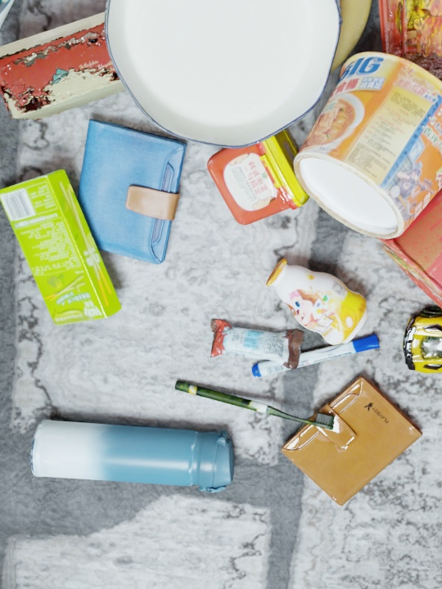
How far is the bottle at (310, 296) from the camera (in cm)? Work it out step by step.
Edges: (272, 271), (360, 329)
True size: about 11.2 cm
Apparent size = sqrt((360 - 272)^2 + (329 - 271)^2) = 105 px
Focal length: about 750 px
Depth = focal length * true size / apparent size = 750 * 11.2 / 105 = 80.0 cm
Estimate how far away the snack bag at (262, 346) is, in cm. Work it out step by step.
Edges: (213, 338), (300, 349)
True size: about 9.7 cm
Apparent size = sqrt((300 - 213)^2 + (349 - 338)^2) = 88 px
Depth = focal length * true size / apparent size = 750 * 9.7 / 88 = 82.7 cm
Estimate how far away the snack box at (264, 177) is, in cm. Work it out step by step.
Edges: (211, 177), (298, 148)
True size: about 9.2 cm
Apparent size = sqrt((298 - 211)^2 + (177 - 148)^2) = 92 px
Depth = focal length * true size / apparent size = 750 * 9.2 / 92 = 75.0 cm
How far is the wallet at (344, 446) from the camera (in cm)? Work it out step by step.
Edges: (311, 480), (392, 402)
True size: about 12.9 cm
Apparent size = sqrt((392 - 311)^2 + (480 - 402)^2) = 112 px
Depth = focal length * true size / apparent size = 750 * 12.9 / 112 = 86.4 cm
